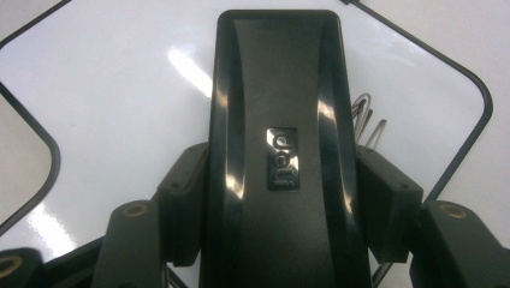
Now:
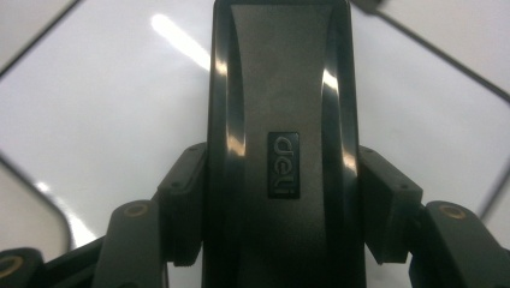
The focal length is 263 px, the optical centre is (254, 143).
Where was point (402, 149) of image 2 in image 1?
[373, 113]
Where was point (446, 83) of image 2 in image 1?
[416, 61]
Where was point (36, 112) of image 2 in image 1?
[47, 61]
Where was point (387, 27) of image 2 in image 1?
[364, 14]
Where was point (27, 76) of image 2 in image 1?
[45, 33]
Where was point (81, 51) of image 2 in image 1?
[95, 17]
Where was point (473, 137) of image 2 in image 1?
[440, 107]
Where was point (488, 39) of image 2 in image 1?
[455, 31]
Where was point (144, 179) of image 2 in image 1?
[133, 122]
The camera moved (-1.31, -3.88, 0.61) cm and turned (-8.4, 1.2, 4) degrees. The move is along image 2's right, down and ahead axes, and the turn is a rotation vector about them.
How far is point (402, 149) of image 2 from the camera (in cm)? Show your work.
Same point in image 1: (373, 113)
Lens distortion: small
With the camera's turn undone = (373, 113) rotated by (8.4, -1.2, -4) degrees = (366, 65)
Disparity in y = 65 - 149 = -84 px
Pixels from centre = 65 - 143 = -78 px
Depth = (focal length · move down - pixels from centre · move ahead) / disparity = (263 · (-3.88) - (-78) · 0.61) / (-84) = (-1020.44 - (-47.58)) / (-84) = -972.86 / (-84) = 11.6 cm
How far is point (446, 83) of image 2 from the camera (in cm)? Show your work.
Same point in image 1: (416, 61)
Lens distortion: small
With the camera's turn undone = (416, 61) rotated by (8.4, -1.2, -4) degrees = (411, 6)
Disparity in y = 6 - 83 = -77 px
Pixels from centre = 6 - 143 = -137 px
Depth = (focal length · move down - pixels from centre · move ahead) / disparity = (263 · (-3.88) - (-137) · 0.61) / (-77) = (-1020.44 - (-83.57)) / (-77) = -936.87 / (-77) = 12.2 cm
